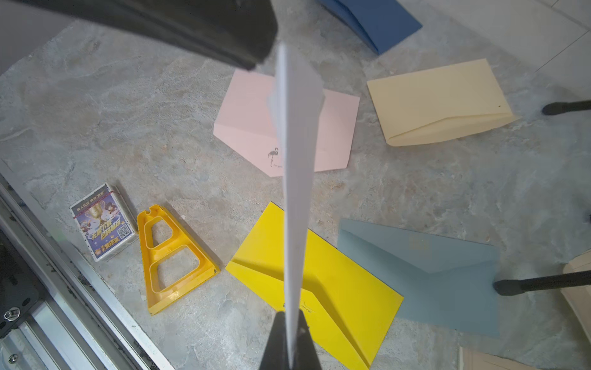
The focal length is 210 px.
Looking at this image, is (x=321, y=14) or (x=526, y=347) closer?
(x=526, y=347)

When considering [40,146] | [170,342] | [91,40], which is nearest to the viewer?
[170,342]

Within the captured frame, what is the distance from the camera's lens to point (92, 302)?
0.272 metres

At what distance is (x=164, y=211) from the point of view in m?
0.299

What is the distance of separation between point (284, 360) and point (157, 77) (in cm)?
46.0

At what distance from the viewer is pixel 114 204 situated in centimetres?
29.4

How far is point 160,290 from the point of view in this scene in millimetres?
277

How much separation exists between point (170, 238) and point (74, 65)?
36.6 cm

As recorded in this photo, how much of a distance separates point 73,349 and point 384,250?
431mm

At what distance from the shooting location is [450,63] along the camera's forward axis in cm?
41.4

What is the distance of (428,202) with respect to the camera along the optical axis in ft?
1.095

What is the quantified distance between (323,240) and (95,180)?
0.362 m

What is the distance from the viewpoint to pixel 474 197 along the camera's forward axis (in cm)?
33.9

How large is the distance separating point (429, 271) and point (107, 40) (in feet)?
2.167

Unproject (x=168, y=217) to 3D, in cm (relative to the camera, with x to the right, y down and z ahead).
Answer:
(-18.4, 4.5, 29.9)

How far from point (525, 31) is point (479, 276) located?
1.251 feet

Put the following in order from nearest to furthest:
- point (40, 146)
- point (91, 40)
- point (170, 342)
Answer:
point (170, 342), point (40, 146), point (91, 40)

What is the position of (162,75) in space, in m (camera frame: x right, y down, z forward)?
(-0.237, -0.180, 0.382)

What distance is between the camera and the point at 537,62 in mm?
397

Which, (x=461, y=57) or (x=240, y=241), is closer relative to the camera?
(x=240, y=241)

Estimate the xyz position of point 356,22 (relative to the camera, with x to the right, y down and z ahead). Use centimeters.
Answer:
(11.4, -28.6, 42.9)

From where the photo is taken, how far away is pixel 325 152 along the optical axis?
350 mm

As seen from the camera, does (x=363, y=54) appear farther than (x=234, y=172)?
Yes
